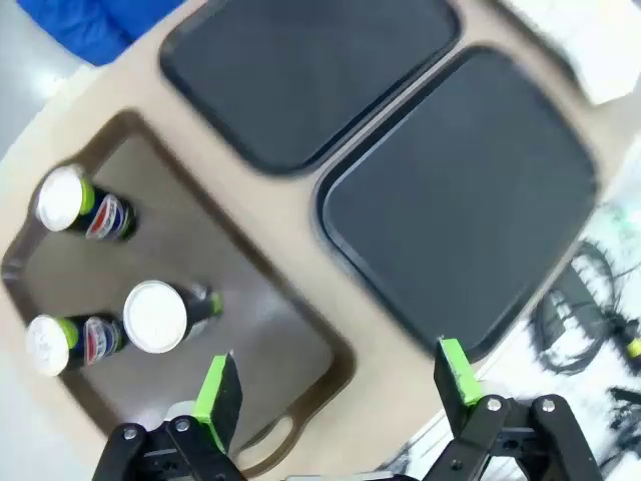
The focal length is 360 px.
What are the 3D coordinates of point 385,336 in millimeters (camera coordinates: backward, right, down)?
(-369, 68, 95)

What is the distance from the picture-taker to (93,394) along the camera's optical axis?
0.347 m

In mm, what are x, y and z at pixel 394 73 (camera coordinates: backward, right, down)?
(-382, 86, -199)

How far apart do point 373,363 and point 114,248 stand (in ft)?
1.021

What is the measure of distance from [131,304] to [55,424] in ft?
0.984

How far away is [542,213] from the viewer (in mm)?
380

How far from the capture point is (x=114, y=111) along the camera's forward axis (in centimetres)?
37.8

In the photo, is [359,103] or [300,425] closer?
[300,425]

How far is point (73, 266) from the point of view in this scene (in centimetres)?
36.1

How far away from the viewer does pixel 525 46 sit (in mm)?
389

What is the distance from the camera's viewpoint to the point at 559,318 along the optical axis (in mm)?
515

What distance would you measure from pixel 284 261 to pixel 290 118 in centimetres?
15.4

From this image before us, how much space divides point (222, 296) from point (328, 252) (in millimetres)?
118

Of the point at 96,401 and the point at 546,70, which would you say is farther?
the point at 546,70

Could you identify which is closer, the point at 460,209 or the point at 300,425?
the point at 300,425

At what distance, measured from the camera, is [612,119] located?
390mm

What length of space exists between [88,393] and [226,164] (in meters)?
0.316

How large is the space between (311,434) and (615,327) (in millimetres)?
597

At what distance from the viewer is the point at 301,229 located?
0.373 m

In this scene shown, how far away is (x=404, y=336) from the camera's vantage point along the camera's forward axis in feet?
1.211

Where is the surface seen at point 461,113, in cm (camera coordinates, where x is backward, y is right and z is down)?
(-38.2, 16.4, -15.3)
